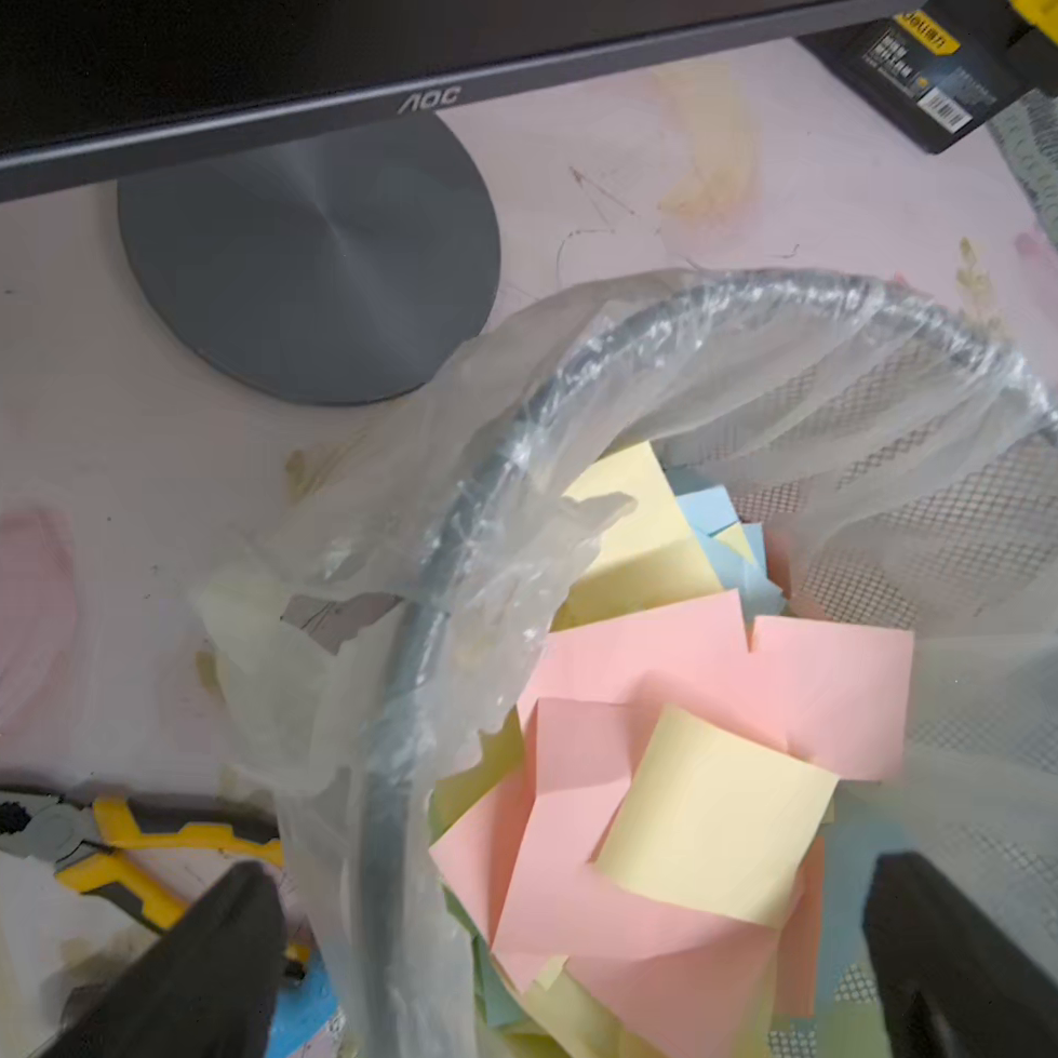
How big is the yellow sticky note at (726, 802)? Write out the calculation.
True span ≈ 5.4 cm
Edges: (683, 906), (753, 741)
Apparent span = √((753 − 683)² + (906 − 741)²) = 179 px
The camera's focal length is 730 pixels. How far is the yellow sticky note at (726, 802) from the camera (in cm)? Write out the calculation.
Depth = focal length × true span ÷ apparent span = 730 × 5.4 ÷ 179 = 22.0 cm
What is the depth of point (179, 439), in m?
0.359
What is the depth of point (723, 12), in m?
0.290
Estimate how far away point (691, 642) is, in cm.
22.8
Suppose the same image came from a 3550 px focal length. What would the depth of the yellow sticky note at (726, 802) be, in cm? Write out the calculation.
Depth = focal length × true span ÷ apparent span = 3550 × 5.4 ÷ 179 = 107.1 cm
